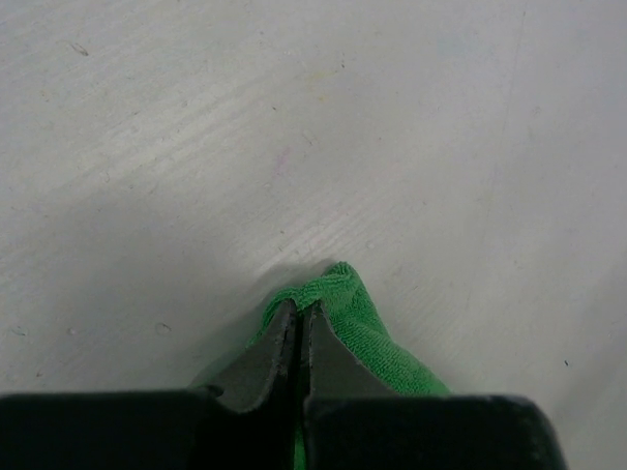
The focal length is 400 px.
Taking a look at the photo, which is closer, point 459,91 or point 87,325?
point 87,325

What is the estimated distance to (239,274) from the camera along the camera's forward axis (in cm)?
15.1

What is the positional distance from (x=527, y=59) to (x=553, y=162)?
5.6 cm

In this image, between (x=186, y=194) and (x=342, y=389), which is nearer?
(x=342, y=389)

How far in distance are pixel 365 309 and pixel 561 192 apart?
138mm

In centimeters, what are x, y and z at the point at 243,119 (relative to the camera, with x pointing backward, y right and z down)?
(-14.9, -2.5, -4.2)

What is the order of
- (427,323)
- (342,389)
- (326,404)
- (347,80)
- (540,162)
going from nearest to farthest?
(326,404)
(342,389)
(347,80)
(427,323)
(540,162)

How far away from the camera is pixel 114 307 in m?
0.135

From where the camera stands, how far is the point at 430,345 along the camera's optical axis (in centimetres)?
18.8

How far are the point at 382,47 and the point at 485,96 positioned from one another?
0.201 ft

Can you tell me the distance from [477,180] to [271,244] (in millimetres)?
108

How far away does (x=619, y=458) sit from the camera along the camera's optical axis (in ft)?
0.839

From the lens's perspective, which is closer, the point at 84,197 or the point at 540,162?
the point at 84,197

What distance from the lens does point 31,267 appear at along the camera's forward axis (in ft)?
0.411

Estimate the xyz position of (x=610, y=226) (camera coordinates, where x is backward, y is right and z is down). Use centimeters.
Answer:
(-23.9, 18.3, -0.5)

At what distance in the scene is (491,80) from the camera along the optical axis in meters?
0.195

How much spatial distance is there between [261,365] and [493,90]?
17.8cm

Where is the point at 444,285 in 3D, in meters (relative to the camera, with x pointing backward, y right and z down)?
(-0.189, 0.062, 0.024)

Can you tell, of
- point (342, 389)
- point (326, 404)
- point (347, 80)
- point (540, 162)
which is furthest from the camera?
point (540, 162)

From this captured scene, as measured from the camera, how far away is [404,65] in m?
0.175

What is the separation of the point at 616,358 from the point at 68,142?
0.316 metres

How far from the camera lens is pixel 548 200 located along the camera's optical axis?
215mm

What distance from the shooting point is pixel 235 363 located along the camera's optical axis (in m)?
0.090
